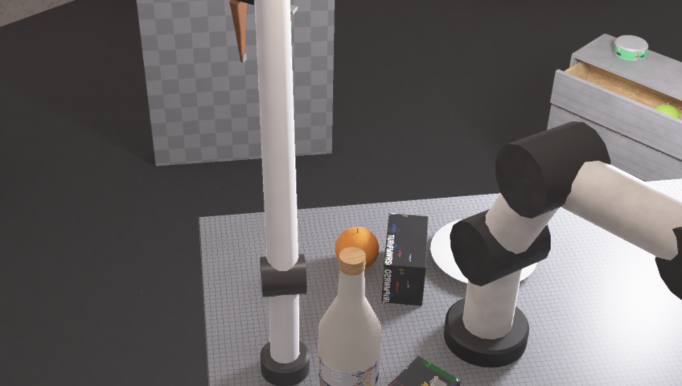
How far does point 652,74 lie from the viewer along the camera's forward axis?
2.395 metres

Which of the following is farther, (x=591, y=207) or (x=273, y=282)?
(x=273, y=282)

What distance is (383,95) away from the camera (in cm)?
332.1

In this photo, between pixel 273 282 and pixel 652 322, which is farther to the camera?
pixel 652 322

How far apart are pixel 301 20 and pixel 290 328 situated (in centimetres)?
160.7

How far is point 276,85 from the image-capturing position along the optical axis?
1.114 meters

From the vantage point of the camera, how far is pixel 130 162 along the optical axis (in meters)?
2.964

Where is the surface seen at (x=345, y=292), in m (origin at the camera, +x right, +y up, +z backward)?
(0.005, -0.114, -1.097)

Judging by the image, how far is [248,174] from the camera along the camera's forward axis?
115.28 inches

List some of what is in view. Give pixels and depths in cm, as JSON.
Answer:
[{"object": "box", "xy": [404, 260], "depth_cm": 142.0}]

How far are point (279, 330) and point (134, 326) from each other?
1.215m

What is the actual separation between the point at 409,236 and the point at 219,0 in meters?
1.403

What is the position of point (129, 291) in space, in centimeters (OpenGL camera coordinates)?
(-55.2, -25.8, -249.5)

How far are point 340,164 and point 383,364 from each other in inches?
65.32

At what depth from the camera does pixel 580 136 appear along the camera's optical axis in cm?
112.3

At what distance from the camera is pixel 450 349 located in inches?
54.03

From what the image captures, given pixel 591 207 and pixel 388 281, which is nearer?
pixel 591 207

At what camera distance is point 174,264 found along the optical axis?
258.3 cm
